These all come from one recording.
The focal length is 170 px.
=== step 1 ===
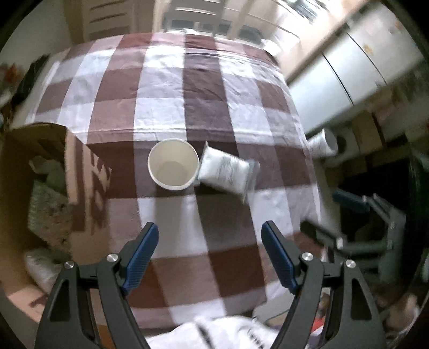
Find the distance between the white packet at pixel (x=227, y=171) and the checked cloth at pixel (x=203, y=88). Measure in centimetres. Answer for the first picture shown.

21.1

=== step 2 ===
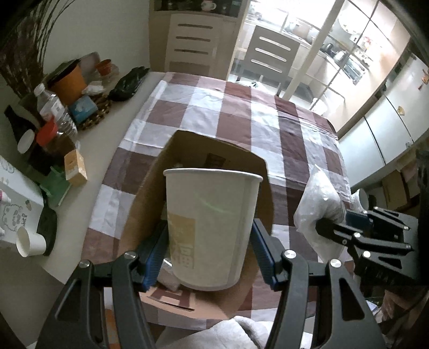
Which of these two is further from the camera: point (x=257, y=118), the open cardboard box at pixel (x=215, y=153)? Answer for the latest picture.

point (x=257, y=118)

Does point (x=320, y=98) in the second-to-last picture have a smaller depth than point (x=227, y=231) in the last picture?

no

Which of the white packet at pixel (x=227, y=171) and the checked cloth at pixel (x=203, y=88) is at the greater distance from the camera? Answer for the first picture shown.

checked cloth

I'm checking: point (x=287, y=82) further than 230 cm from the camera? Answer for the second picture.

no

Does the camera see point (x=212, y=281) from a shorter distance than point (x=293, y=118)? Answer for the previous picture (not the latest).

yes

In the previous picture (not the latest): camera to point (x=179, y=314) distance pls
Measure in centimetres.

23.6

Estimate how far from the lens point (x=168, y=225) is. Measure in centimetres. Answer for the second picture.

10.3

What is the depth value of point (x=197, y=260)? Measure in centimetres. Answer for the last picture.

8.8

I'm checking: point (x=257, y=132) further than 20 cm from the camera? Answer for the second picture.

yes

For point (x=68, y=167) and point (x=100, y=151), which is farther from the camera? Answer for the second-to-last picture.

point (x=100, y=151)

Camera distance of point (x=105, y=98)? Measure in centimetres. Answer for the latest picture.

42.7

